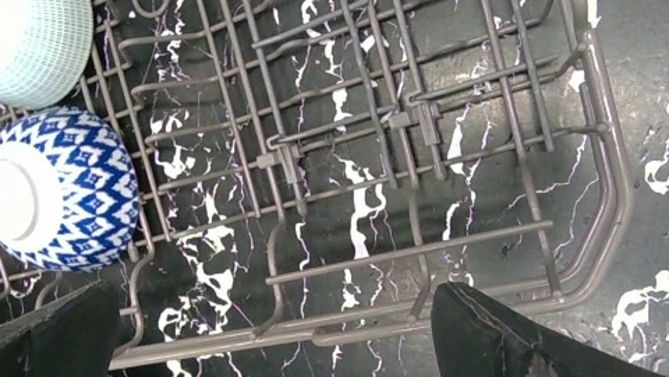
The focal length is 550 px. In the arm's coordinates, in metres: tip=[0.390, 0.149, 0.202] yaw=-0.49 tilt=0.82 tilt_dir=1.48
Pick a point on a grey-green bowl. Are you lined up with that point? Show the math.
Grey-green bowl: pixel (11, 14)
Spot straight below the gripper: (403, 215)
Offset right in the picture ≈ -0.223 m
Offset up in the picture ≈ 0.116 m
Picture right, in the arm's axes = (cos(yaw), sin(yaw)) = (cos(-0.49), sin(-0.49)) = (0.882, -0.471)
Picture up, in the arm's axes = (-sin(yaw), cos(yaw)) = (0.471, 0.882)
Move = offset right × picture right + offset up × picture up = -0.223 × (0.882, -0.471) + 0.116 × (0.471, 0.882) = (-0.142, 0.207) m
New position = tip + move = (0.390, 0.149) + (-0.142, 0.207) = (0.248, 0.356) m
Length of the move = √((-0.142)² + 0.207²) = 0.251 m
Lined up (within 0.02 m)? 0.251 ≥ 0.02, so no
